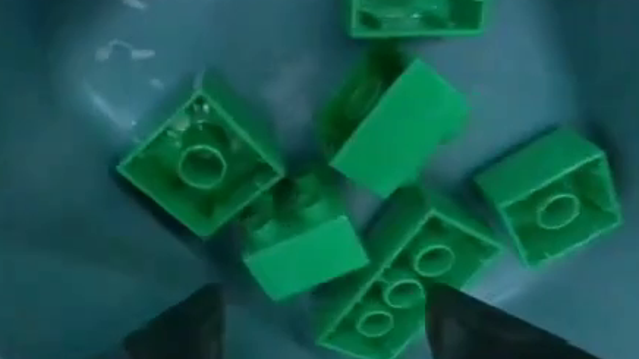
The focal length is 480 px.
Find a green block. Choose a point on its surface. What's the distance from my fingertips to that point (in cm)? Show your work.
Where the fingertips would meet: at (321, 305), depth ≈ 11.0 cm
Green block: at (547, 186), depth ≈ 15.6 cm
Ahead = object depth − fingertip depth = 15.6 − 11.0 = 4.6 cm
Right of the fingertips ≈ 7.9 cm
Down from the fingertips ≈ -3.1 cm
Straight-line distance = √(ahead² + right² + down²) = √(4.6² + 7.9² + (-3.1)²) = 9.7 cm
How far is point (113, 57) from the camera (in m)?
0.136
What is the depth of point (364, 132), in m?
0.122
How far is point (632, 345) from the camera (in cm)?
15.8
